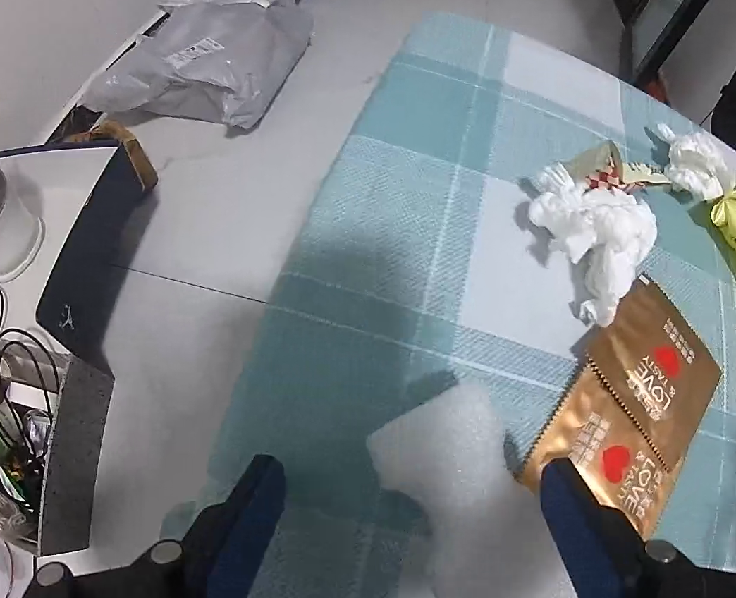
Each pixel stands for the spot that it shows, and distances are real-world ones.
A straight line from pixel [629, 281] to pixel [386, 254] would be 3.4 inches long.
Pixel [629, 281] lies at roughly 5.3 inches from the camera.
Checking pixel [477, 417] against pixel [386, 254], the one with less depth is pixel [477, 417].
